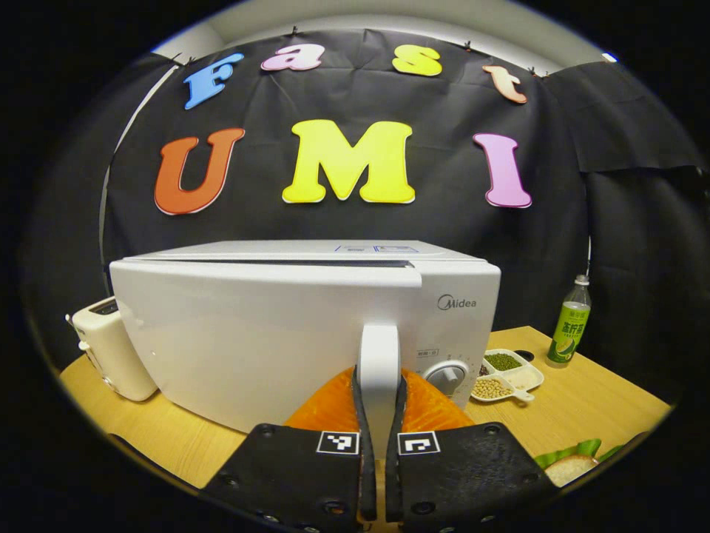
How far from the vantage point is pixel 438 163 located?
559mm

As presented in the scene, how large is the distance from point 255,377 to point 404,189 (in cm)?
56.6

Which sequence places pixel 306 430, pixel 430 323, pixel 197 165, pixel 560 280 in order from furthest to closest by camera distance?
1. pixel 560 280
2. pixel 197 165
3. pixel 430 323
4. pixel 306 430

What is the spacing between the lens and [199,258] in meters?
0.189

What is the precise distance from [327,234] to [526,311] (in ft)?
2.144

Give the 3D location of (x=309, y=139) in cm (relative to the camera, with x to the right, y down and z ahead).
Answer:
(-13.3, -38.4, 54.5)

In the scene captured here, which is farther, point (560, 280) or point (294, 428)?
point (560, 280)

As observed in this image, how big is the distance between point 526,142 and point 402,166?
0.473 metres

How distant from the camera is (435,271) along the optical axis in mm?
149

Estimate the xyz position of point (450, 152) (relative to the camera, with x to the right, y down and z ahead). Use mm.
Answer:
(257, -365, 553)

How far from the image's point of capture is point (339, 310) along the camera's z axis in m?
0.139

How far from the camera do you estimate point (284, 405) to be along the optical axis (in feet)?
0.511

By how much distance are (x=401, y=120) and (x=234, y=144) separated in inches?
18.86

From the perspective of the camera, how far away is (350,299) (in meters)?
0.138

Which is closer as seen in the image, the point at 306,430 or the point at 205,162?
the point at 306,430

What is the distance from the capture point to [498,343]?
414 millimetres

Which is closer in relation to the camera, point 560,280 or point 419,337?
point 419,337

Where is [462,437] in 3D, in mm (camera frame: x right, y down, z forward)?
(36, 71, 58)

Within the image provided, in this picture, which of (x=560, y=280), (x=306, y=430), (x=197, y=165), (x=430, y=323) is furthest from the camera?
(x=560, y=280)

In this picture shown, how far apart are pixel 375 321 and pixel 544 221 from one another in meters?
0.733

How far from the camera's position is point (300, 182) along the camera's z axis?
55.8 cm

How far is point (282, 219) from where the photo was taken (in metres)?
0.564

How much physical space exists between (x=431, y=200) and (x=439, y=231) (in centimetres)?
9.3
